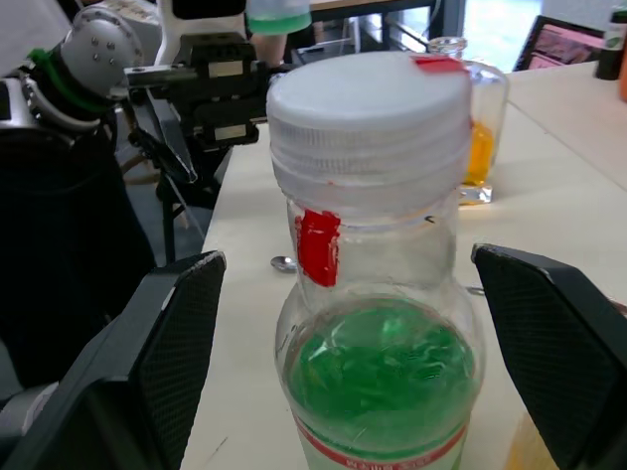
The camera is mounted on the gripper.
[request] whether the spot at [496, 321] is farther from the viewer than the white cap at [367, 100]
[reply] yes
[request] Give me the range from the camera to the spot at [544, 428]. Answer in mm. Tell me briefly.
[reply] Maybe 75 mm.
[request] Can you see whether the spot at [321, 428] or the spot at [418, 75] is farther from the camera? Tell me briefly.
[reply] It's the spot at [321, 428].
